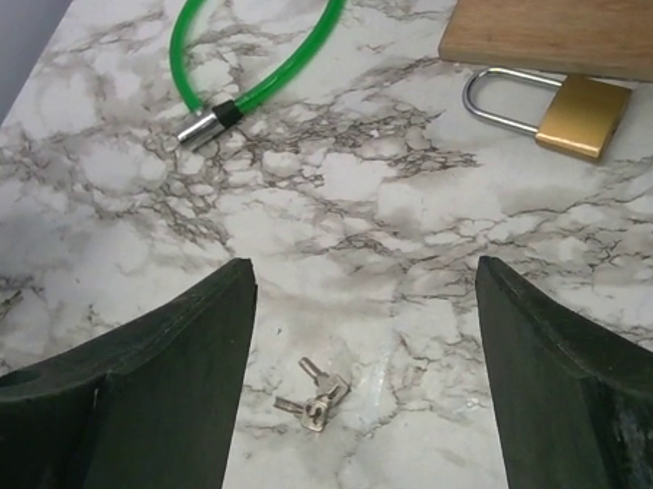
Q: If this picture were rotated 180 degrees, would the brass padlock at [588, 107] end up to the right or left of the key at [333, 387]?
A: Left
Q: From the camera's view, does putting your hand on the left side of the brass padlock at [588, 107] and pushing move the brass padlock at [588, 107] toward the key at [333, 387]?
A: No
